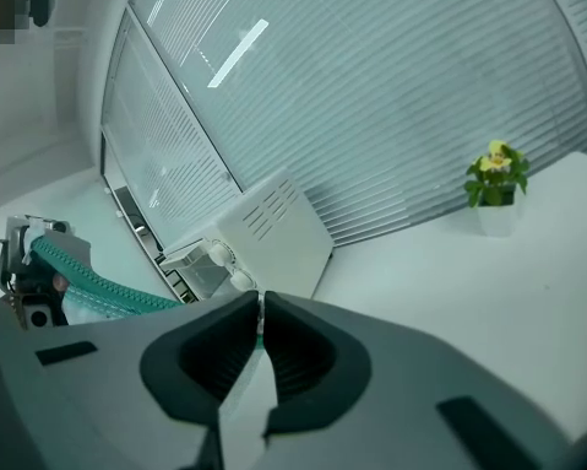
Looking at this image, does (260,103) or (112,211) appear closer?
(260,103)

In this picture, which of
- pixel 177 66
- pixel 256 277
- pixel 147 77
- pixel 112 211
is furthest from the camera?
pixel 112 211

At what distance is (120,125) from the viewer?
0.777 m

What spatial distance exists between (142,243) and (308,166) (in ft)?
6.892

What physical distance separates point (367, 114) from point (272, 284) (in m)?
0.415

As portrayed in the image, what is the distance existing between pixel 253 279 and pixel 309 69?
1.598 feet

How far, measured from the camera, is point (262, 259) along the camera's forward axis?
315mm

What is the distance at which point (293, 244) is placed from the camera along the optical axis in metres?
0.378

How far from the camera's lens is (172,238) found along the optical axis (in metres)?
1.071

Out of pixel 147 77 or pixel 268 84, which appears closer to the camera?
pixel 268 84

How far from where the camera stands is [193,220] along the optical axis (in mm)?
847

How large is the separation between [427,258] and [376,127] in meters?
0.297

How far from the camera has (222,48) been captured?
0.363 m

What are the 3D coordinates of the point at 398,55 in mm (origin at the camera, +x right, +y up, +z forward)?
(249, 361, 267)

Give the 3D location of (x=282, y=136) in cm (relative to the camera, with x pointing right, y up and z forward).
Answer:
(-2.4, 27.1, 46.7)

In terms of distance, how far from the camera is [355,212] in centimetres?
50.1

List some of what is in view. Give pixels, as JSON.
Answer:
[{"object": "zipper", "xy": [99, 284]}]

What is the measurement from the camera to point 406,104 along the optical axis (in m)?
0.323
